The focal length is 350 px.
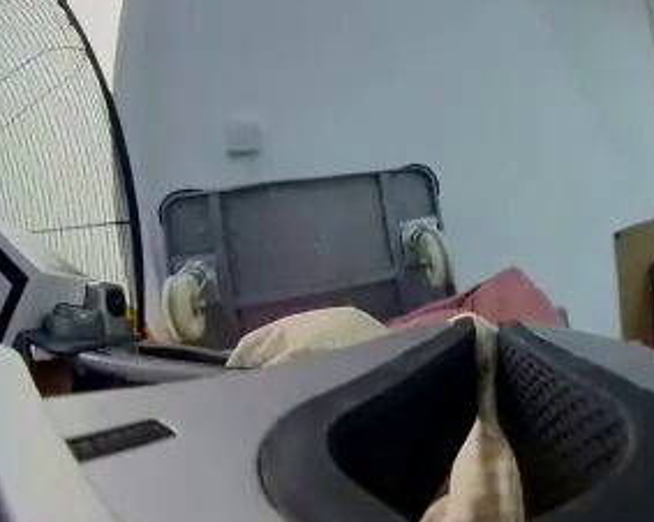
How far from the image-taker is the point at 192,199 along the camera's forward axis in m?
0.881

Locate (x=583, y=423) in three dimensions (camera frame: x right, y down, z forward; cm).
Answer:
(5.7, 4.6, 7.2)

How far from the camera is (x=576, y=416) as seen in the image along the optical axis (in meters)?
0.074

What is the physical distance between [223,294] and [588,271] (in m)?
1.311

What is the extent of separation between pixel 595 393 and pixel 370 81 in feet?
3.634

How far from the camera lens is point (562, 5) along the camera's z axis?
95.5cm

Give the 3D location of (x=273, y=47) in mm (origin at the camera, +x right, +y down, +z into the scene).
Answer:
(-205, -616, 982)

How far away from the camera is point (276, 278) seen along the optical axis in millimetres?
911

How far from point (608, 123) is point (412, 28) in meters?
0.980

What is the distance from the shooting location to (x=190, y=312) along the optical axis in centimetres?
76.3

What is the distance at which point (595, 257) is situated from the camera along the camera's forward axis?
1185mm

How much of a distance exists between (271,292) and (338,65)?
26.67 inches

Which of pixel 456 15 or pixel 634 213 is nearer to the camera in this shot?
pixel 456 15

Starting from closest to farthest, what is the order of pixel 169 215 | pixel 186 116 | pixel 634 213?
pixel 169 215
pixel 186 116
pixel 634 213

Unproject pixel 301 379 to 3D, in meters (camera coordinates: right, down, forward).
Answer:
(-0.008, 0.032, 0.102)

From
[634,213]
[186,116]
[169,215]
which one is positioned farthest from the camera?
[634,213]

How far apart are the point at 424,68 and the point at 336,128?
14.08 inches

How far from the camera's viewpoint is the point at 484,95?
1027 mm

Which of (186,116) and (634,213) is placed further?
(634,213)

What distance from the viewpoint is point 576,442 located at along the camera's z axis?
0.074 meters

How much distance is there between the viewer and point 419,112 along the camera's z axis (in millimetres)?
1031

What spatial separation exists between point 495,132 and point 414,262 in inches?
23.21

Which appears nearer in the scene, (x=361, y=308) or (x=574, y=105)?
(x=361, y=308)
